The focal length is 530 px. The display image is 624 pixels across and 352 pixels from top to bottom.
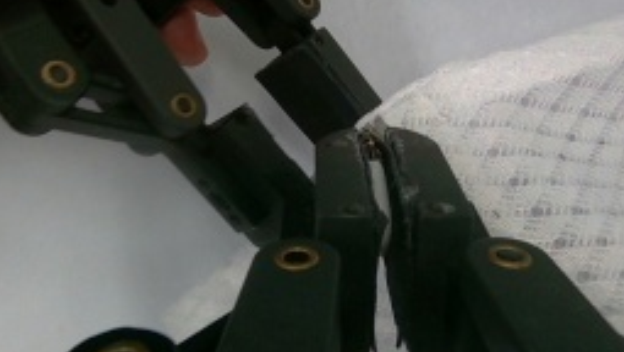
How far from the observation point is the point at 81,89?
0.10 metres

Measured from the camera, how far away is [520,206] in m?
0.14

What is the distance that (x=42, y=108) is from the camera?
93 mm

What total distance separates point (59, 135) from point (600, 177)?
0.18 meters

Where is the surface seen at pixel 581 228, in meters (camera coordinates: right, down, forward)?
(0.069, 0.014, 0.133)

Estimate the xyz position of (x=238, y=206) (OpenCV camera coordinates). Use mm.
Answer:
(-16, 7, 120)

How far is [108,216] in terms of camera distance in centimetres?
18.4

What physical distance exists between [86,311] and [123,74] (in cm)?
10.2

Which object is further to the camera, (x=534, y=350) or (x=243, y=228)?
(x=243, y=228)

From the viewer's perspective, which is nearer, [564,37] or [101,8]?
[101,8]

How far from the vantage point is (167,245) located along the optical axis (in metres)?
0.17

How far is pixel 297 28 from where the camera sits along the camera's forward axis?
137mm

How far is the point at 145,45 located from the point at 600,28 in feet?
0.43

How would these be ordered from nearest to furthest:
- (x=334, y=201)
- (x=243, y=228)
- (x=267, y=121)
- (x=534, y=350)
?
(x=534, y=350) < (x=334, y=201) < (x=243, y=228) < (x=267, y=121)

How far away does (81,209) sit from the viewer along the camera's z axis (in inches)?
7.44

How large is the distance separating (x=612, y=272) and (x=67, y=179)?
0.581ft

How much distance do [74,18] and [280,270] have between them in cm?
6.8

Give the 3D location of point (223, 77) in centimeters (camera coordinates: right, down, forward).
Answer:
(-3.1, -3.6, 19.3)

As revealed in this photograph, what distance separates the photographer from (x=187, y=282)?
0.17m

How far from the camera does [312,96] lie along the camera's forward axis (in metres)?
0.14

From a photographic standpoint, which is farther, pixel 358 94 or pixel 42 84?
pixel 358 94

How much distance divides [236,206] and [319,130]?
0.117ft

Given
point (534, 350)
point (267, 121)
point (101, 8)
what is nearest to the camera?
point (534, 350)
